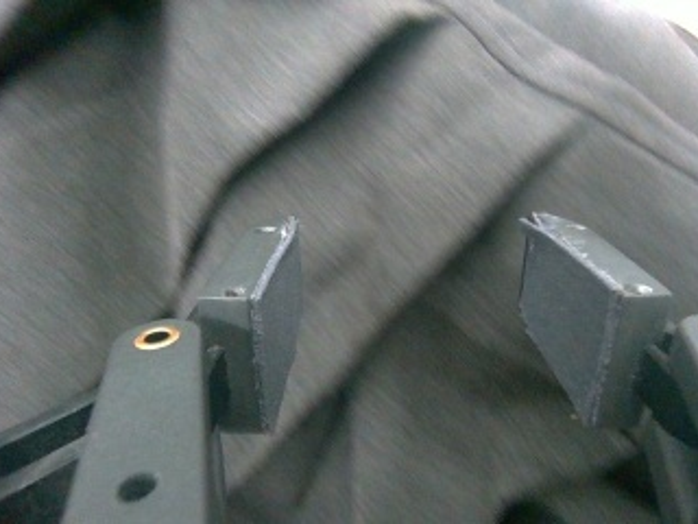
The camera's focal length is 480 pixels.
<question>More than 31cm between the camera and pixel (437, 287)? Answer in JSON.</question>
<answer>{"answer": false}</answer>
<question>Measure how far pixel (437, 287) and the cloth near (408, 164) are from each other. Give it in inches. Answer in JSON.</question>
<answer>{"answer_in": 1.7}</answer>
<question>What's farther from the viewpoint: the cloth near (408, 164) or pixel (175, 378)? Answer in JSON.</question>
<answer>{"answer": "cloth near (408, 164)"}</answer>
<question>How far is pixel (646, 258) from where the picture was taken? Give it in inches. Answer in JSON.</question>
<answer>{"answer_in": 5.2}</answer>
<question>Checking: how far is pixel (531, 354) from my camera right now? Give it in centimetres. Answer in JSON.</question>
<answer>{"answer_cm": 15.1}</answer>
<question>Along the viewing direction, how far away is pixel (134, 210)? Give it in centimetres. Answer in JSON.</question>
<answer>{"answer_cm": 17.0}</answer>
